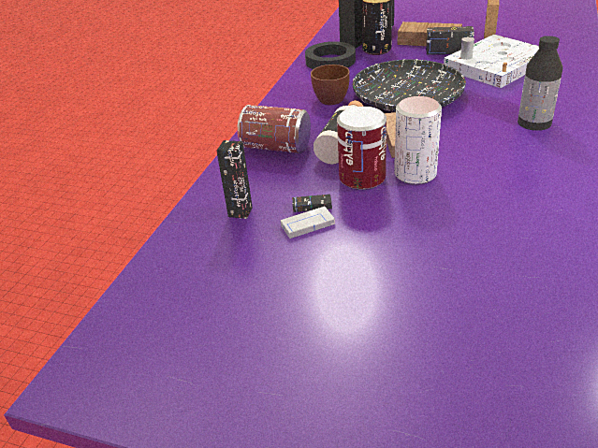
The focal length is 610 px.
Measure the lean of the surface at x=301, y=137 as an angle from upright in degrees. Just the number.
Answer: 0
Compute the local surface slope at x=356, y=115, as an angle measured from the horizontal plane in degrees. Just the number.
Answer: 0
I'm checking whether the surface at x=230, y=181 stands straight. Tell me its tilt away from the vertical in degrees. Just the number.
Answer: 0
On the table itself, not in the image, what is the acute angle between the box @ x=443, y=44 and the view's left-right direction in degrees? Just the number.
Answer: 7
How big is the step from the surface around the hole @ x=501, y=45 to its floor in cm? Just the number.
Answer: 0.7
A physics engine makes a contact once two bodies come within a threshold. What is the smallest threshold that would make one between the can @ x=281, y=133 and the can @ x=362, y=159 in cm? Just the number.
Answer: 8.3
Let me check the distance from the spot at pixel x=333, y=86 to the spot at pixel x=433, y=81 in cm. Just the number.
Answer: 22.5
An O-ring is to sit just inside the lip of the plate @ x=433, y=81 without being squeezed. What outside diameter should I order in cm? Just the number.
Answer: 21.0
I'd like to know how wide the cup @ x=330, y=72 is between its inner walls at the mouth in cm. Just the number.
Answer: 7.1
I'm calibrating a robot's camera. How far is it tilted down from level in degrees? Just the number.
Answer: 37
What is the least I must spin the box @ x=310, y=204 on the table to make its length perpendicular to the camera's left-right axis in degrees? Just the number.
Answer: 90
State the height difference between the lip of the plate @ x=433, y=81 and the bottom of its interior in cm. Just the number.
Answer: 2.5
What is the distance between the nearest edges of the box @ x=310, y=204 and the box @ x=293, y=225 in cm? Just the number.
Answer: 0.6
